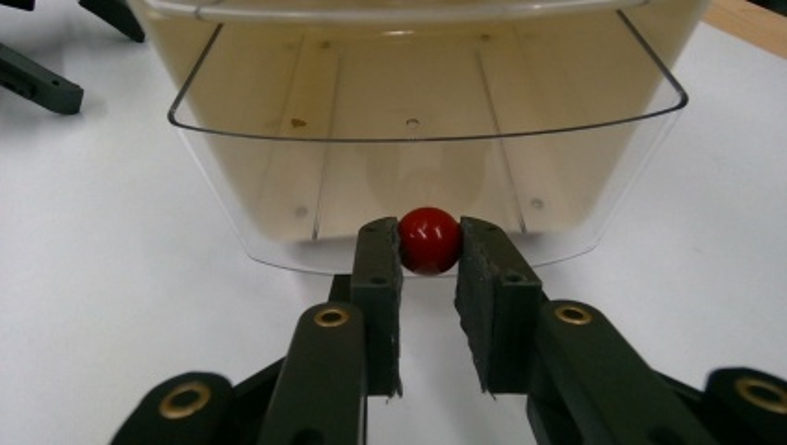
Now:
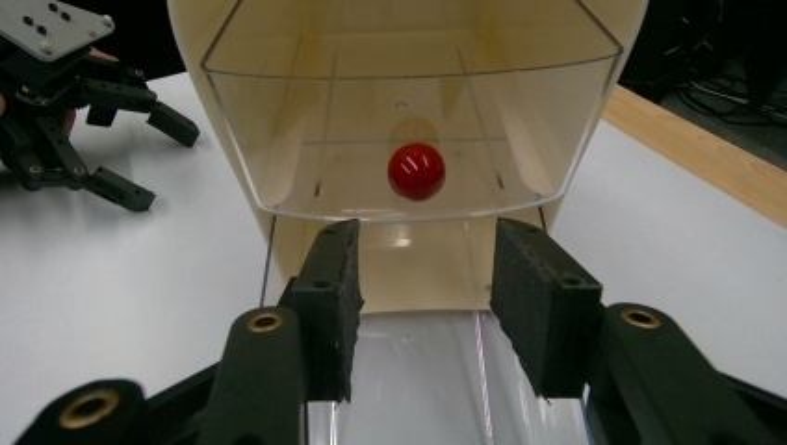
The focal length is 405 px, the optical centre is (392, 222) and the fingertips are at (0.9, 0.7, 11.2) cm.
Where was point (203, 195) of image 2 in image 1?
[150, 96]
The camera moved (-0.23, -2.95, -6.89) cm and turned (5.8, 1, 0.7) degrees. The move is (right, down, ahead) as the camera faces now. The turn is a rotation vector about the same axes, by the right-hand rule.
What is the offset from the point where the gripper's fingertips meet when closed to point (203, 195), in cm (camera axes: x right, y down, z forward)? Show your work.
In image 1: (150, 96)
Lens distortion: small
With the camera's turn undone = (150, 96) rotated by (-5.8, -1, -0.7) degrees = (145, 142)
Parallax in x = 145 - 203 = -58 px
Pixels from centre = 145 - 392 = -247 px
Depth = (focal length · move right - pixels from centre · move ahead) / parallax = (405 · (-0.23) - (-247) · (-6.89)) / (-58) = (-93.15 - 1701.83) / (-58) = -1794.98 / (-58) = 30.9 cm
Right of the camera ≈ -14.6 cm
Down from the camera ≈ -2.0 cm
From the fingertips = (right, down, depth) - fingertips = (-14.6, -2.0, 30.9) - (0.9, 0.7, 11.2) = (-15.5, -2.7, 19.7) cm
Between the fingers? no
